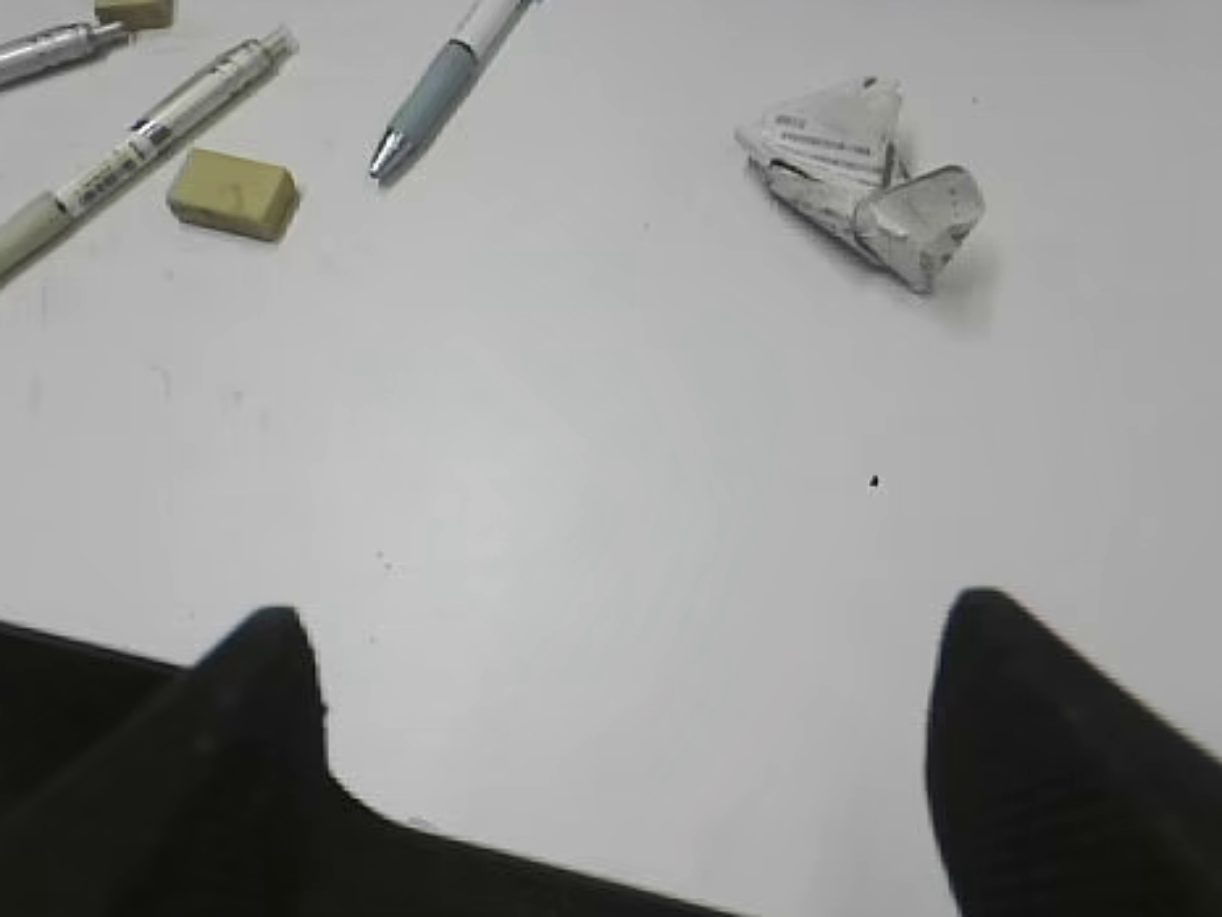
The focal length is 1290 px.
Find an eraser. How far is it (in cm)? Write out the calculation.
Location: (224, 193)
Edges: (177, 182), (295, 208)
Size in the image = √((295 − 177)² + (208 − 182)²) = 121 px
Physical size ≈ 3.5 cm
Distance = focal length × physical size / size in the image = 1290 × 3.5 / 121 = 37.3 cm
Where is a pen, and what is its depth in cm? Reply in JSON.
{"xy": [235, 69], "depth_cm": 41.6}
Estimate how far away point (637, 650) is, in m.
0.334
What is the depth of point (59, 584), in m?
0.349
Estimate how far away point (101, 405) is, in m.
0.373
